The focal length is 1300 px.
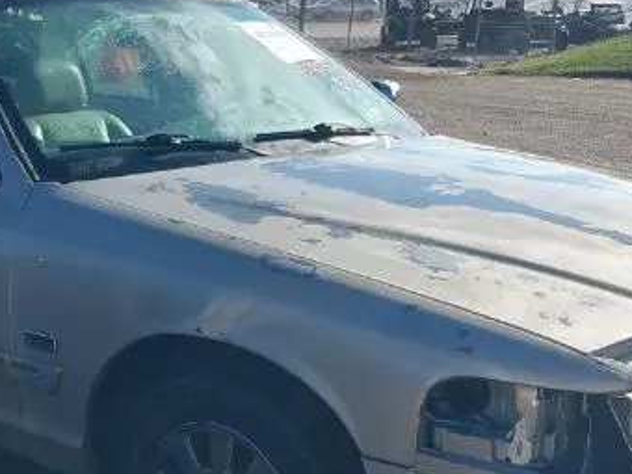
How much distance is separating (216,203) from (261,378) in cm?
54

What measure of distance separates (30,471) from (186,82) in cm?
142

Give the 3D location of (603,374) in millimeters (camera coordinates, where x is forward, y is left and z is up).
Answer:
(2573, -562, -271)

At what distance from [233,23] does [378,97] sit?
1.99ft

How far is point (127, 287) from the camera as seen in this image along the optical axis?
3112 mm

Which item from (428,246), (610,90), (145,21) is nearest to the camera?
(428,246)

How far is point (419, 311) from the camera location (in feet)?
8.91

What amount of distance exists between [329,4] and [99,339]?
4704cm

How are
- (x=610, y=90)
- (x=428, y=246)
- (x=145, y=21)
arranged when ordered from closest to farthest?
(x=428, y=246)
(x=145, y=21)
(x=610, y=90)

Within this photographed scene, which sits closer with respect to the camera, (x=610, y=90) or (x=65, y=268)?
(x=65, y=268)

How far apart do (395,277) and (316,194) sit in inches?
24.1

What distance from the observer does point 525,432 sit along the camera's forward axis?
8.60ft

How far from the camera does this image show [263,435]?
2.89 m

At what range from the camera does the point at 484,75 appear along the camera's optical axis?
25.1m

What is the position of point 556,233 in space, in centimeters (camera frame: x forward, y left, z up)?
(323, -59, 1)

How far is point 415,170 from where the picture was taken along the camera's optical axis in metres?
3.78

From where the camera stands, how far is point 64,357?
327cm

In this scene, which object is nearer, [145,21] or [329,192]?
[329,192]

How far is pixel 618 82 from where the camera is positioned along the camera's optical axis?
21986mm

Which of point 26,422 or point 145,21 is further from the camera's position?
point 145,21

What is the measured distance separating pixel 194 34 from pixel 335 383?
1826 mm

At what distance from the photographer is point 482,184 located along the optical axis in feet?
12.0

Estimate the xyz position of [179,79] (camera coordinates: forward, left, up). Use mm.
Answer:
(4038, 424, 487)
